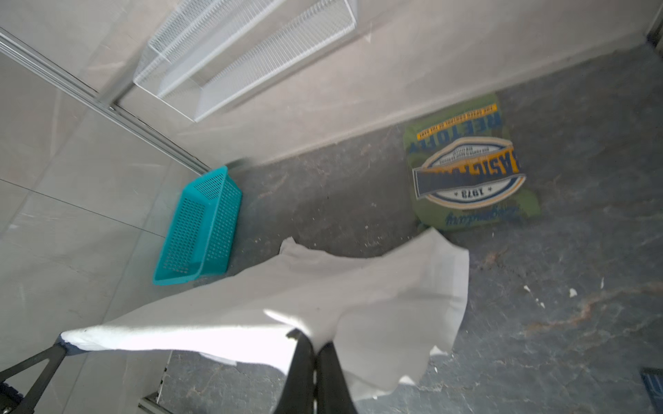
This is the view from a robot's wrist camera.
Operator: Do you think the surface at (561, 138) or the surface at (569, 264) is closer to the camera?
Robot: The surface at (569, 264)
Operator: From the surface at (69, 155), how far is the surface at (86, 225)? A rough figure will do. Don't use digits.
Robot: Seven inches
Operator: Tell me the distance from the viewpoint to the surface at (86, 225). A rough figure will do. Don't use digits.
Robot: Twenty-five inches
Operator: Which has more distance from the camera: the surface at (69, 155) or the surface at (594, 285)?
Robot: The surface at (69, 155)
Operator: The surface at (569, 264) to the surface at (215, 235), how far? A rough figure will do. Don't use digits.
Robot: Thirty inches
Operator: Give me the direct distance from the surface at (594, 285) to the surface at (84, 241). A rough figure will do. Don't use digits.
Robot: Forty-one inches
Operator: Let me know the depth of the surface at (84, 241). A rough figure will do. Don't use digits.
Robot: Twenty-four inches
